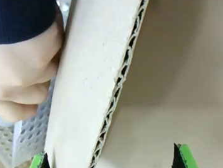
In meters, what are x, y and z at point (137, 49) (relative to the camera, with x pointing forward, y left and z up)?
(0.245, -0.029, 0.037)

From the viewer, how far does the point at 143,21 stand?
0.770 ft

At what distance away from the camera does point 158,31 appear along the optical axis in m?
0.228

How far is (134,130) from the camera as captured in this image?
0.875 feet

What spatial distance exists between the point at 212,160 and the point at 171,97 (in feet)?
0.258

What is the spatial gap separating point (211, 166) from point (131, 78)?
13.1 cm

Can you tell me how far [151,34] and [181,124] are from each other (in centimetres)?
9.8

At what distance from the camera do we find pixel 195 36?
205 mm

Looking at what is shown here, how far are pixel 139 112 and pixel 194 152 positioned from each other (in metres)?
0.076

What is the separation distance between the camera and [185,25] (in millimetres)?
210

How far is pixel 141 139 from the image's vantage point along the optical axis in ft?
0.864

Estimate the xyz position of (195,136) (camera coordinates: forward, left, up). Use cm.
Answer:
(22.2, -8.7, -5.3)

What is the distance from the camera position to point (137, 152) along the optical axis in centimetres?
26.9

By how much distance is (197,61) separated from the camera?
20.9cm

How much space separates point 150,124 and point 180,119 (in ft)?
0.125

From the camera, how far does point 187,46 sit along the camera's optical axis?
21.2 centimetres

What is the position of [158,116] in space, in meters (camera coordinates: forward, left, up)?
(0.245, -0.052, -0.035)

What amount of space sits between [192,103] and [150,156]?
85 mm
